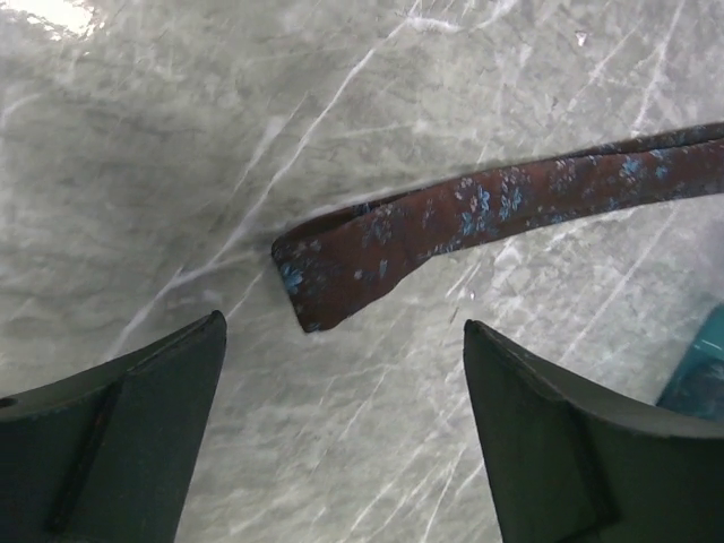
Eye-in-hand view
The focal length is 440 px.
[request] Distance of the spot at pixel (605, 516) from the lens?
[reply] Depth: 6.5 cm.
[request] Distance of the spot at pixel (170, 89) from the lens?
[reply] Depth: 15.0 cm.
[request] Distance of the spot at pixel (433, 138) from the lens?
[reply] Depth: 21.6 cm.
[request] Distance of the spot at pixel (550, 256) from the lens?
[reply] Depth: 30.3 cm.
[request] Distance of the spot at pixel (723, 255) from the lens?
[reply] Depth: 47.6 cm.
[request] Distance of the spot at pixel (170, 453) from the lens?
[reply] Depth: 10.6 cm.
